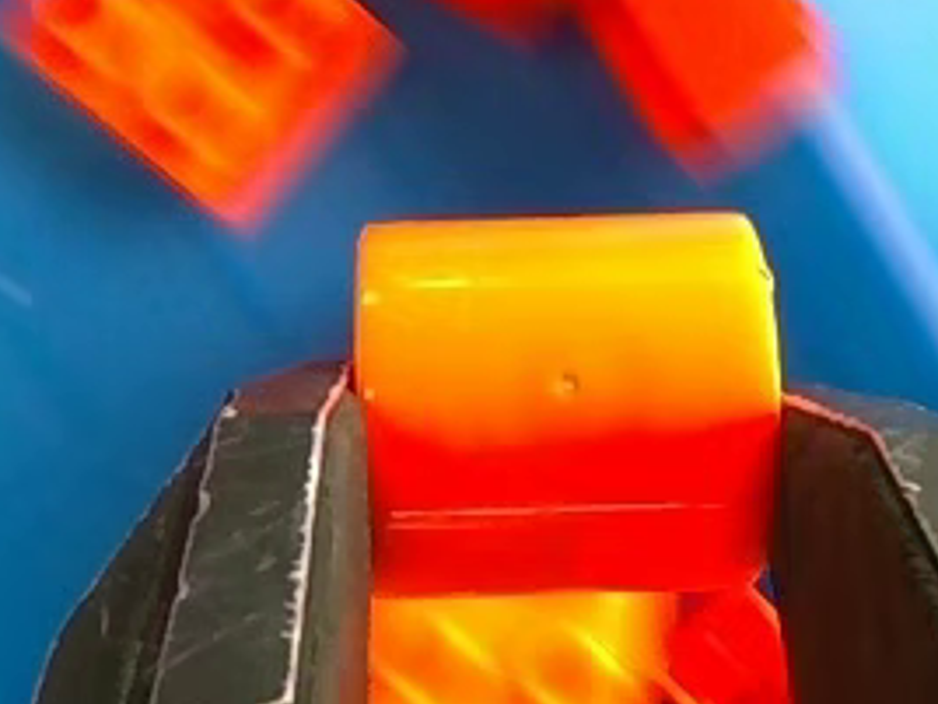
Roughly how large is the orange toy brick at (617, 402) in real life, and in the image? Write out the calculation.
Real span ≈ 3.0 cm
Opposite edges: (365, 402), (778, 402)
Apparent span = 778 - 365 = 413 px
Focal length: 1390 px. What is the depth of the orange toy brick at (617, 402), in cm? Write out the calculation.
Distance = focal length × real span / apparent span = 1390 × 3.0 / 413 = 10.1 cm
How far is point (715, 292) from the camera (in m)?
0.101
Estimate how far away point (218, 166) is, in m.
0.158
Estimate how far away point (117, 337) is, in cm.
16.2
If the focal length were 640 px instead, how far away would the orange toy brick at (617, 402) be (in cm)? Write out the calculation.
Distance = focal length × real span / apparent span = 640 × 3.0 / 413 = 4.6 cm
